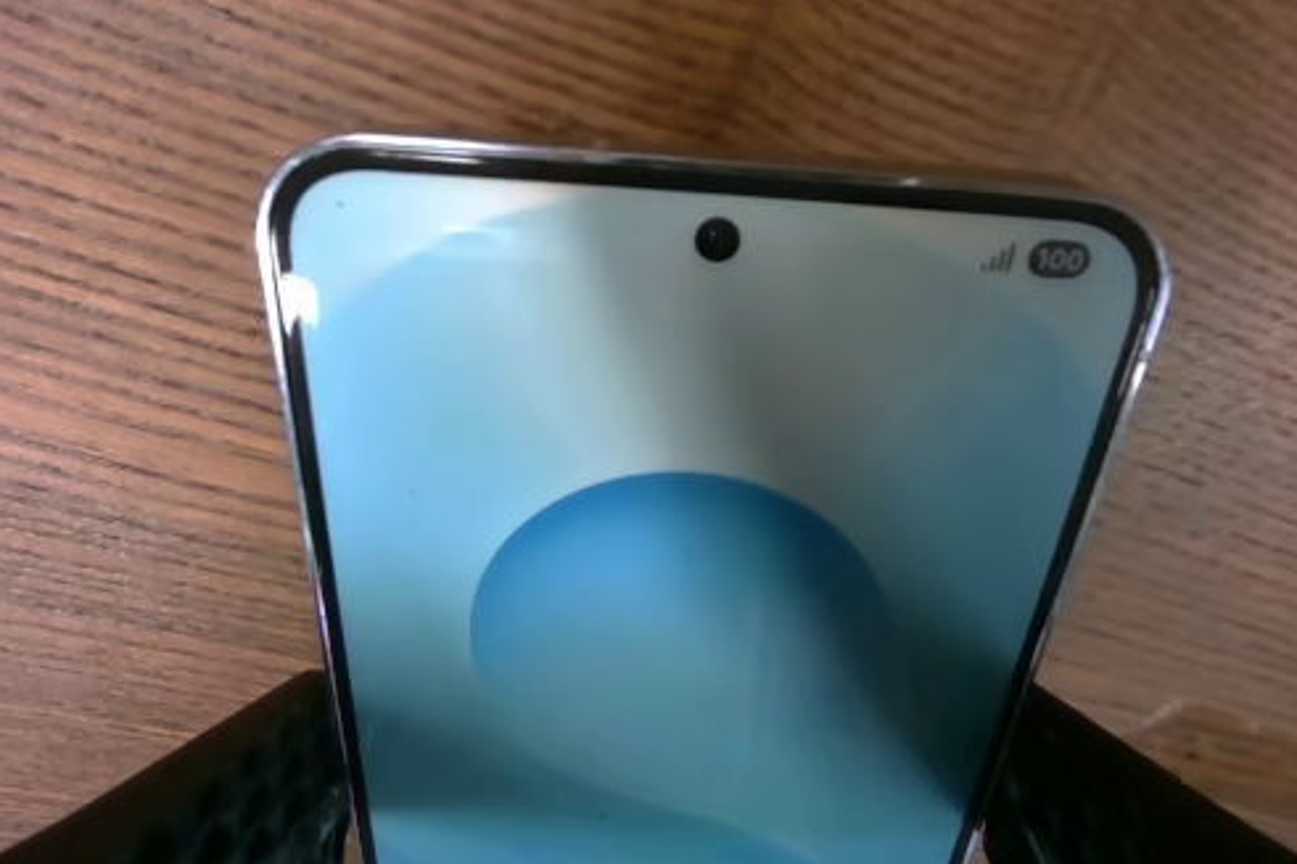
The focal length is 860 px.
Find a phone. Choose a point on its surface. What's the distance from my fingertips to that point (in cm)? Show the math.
Where the fingertips would meet: pixel (666, 720), depth ≈ 9.5 cm
Phone: pixel (714, 468), depth ≈ 7.3 cm
Forward = object depth - fingertip depth = 7.3 - 9.5 = -2.2 cm
Right of the fingertips ≈ 0.4 cm
Down from the fingertips ≈ -2.9 cm
Distance = sqrt(forward^2 + right^2 + down^2) = sqrt((-2.2)^2 + 0.4^2 + (-2.9)^2) = 3.7 cm
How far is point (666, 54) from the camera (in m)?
0.09
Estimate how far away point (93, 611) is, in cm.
10.7
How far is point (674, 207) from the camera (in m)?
0.07
